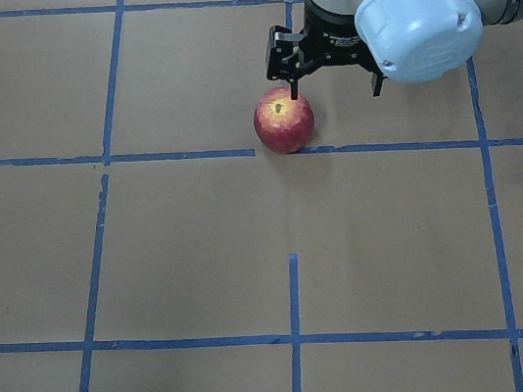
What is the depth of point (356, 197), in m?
0.86
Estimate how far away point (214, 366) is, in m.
0.78
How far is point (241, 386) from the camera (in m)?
0.77
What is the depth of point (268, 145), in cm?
87.9
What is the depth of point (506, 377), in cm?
75.8
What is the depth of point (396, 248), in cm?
82.8
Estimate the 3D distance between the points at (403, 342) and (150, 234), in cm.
32.9
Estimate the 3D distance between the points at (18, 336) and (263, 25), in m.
0.52
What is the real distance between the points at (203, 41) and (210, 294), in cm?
35.8
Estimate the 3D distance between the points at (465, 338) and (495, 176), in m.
0.21
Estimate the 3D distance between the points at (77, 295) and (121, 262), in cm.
6.5
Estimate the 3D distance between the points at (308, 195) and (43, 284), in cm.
34.1
